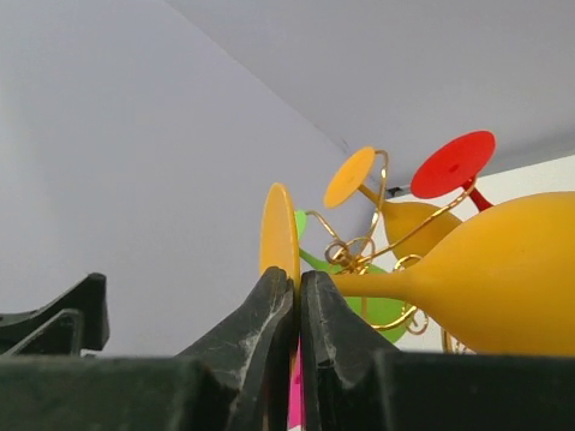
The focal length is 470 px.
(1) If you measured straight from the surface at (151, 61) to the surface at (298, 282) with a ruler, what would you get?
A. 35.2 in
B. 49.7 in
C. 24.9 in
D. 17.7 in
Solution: A
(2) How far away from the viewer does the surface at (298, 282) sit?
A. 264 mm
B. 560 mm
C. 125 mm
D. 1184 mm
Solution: C
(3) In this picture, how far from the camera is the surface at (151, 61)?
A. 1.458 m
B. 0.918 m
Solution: B
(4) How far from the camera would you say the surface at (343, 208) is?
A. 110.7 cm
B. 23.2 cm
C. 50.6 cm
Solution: A
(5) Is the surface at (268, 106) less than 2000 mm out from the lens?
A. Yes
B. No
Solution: A
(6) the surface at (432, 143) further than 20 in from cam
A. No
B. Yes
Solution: B
